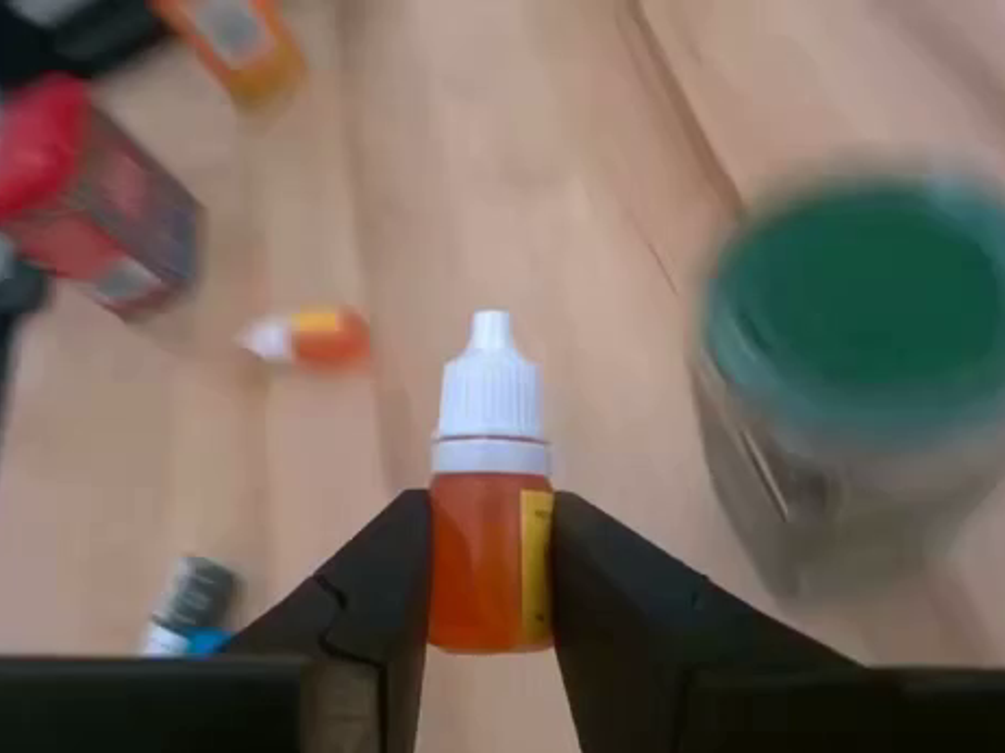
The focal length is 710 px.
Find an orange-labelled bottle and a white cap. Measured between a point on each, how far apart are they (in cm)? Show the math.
Orange-labelled bottle: pixel (490, 453), depth ≈ 9.7 cm
White cap: pixel (490, 401), depth ≈ 10.1 cm
Difference in the image plane ≈ 0.7 cm
Depth difference = 10.1 - 9.7 = 0.4 cm
Distance = √(difference in the image plane² + depth difference²) = √(0.7² + 0.4²) = 0.8 cm
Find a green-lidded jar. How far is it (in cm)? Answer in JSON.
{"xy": [886, 316], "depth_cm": 9.4}
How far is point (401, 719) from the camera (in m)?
0.075
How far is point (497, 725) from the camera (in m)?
0.192
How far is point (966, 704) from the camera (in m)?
0.034
